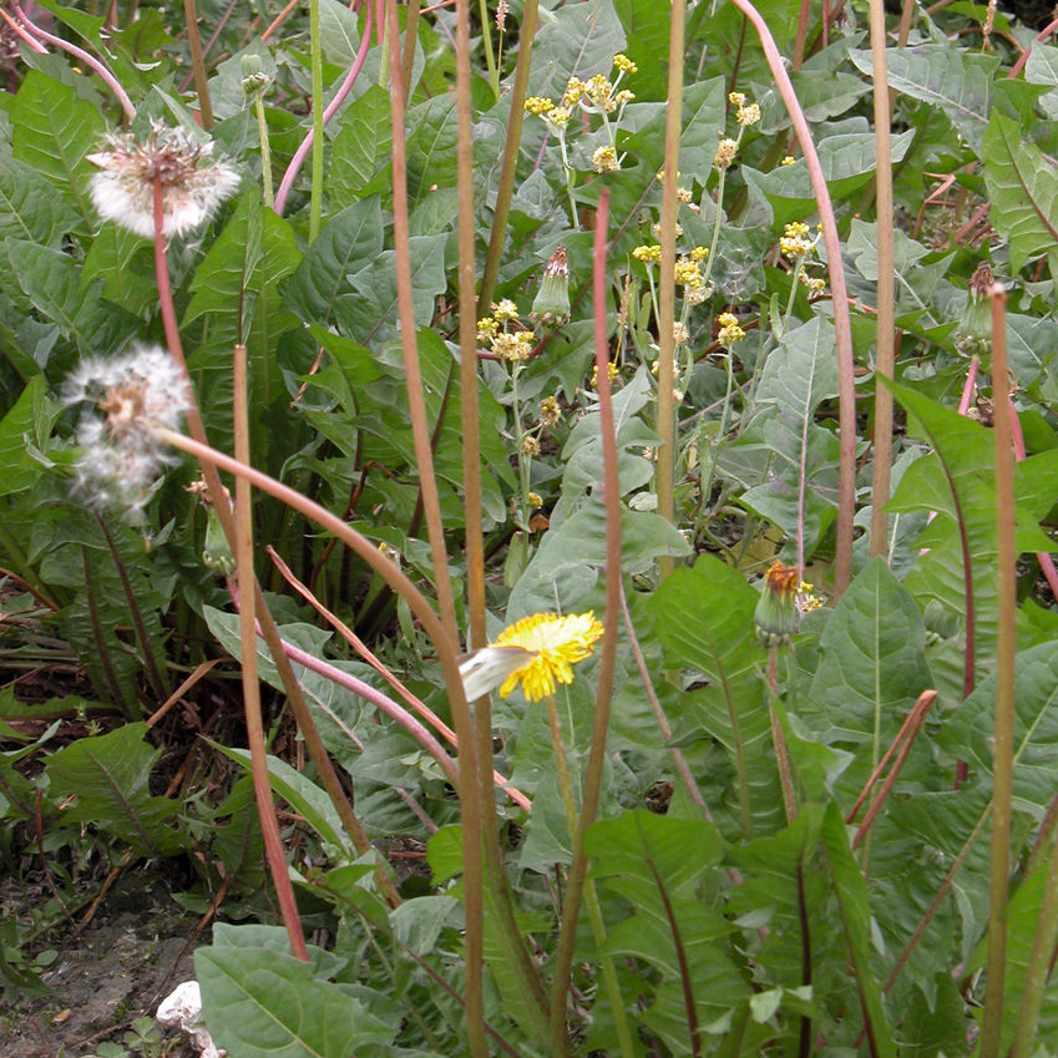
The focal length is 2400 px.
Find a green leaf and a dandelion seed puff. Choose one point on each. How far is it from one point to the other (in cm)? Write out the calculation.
Green leaf: pixel (865, 672), depth ≈ 68.5 cm
Dandelion seed puff: pixel (125, 421), depth ≈ 53.7 cm
Offset in the image plane ≈ 19.6 cm
Depth offset = 68.5 - 53.7 = 14.8 cm
Straight-line distance = √(offset in the image plane² + depth offset²) = √(19.6² + 14.8²) = 24.6 cm
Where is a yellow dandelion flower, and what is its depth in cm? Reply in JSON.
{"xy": [547, 651], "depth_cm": 60.9}
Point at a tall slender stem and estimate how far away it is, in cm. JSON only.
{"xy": [882, 127], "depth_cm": 74.9}
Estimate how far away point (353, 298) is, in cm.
87.3
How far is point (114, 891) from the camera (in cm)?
82.9
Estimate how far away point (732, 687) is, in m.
0.646
